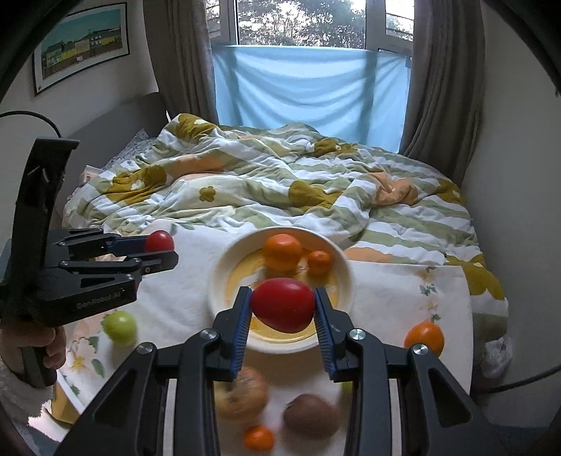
(1) Is the spot at column 252, row 323 less than 18 centimetres from the camera? Answer yes or no.
Solution: No.
(2) Any idea how far the spot at column 345, row 151 is from the spot at column 310, row 333? No need to be exact. Answer in a sentence.
Solution: The straight-line distance between the spot at column 345, row 151 and the spot at column 310, row 333 is 95 centimetres.
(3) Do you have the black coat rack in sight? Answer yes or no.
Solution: No.
